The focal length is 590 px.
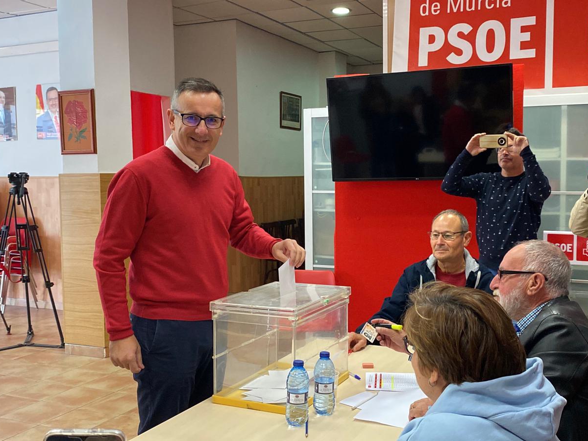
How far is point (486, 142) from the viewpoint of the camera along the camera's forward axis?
3.20 metres

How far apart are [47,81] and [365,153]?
473cm

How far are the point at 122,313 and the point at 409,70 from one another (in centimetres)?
296

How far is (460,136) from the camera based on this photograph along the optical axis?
3.60m

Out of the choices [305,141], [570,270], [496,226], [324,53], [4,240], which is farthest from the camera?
[324,53]

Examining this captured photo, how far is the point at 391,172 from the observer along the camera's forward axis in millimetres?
3826

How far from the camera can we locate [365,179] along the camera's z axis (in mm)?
3909

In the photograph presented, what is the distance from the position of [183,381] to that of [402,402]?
82 centimetres

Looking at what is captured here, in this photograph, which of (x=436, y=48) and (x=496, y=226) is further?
(x=436, y=48)

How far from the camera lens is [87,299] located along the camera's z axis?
533 centimetres

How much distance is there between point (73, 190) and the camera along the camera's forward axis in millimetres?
5348

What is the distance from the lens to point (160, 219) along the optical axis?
7.34 feet

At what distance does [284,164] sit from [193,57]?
1.85 meters

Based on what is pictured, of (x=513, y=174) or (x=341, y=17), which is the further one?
(x=341, y=17)

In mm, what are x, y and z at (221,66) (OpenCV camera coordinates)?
(-868, -1844, 7213)

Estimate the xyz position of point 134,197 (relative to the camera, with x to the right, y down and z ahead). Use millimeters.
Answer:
(-569, -82, 2181)

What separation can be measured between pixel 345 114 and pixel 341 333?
193 cm

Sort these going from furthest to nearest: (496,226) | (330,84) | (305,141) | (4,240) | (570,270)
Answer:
(4,240) → (305,141) → (330,84) → (496,226) → (570,270)

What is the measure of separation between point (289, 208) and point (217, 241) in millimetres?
6001

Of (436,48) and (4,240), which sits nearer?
(436,48)

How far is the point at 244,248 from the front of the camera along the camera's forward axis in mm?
2627

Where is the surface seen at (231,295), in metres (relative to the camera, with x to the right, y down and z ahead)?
(-0.23, 0.28, 2.21)

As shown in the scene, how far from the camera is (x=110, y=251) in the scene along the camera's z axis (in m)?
2.17
